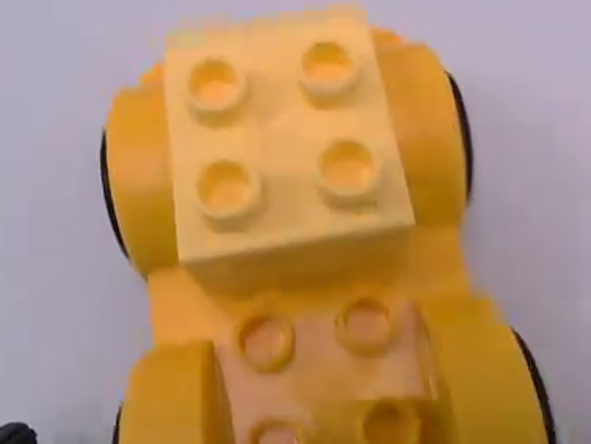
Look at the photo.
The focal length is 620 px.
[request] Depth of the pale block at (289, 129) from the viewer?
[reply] Maybe 0.090 m.
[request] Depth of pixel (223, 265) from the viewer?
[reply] Maybe 0.087 m.
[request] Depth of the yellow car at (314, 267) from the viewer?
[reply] Maybe 0.092 m.
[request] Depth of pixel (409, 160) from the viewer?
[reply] Maybe 0.097 m.
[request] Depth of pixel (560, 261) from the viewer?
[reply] Maybe 0.119 m.
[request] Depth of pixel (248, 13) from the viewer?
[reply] Maybe 0.147 m.
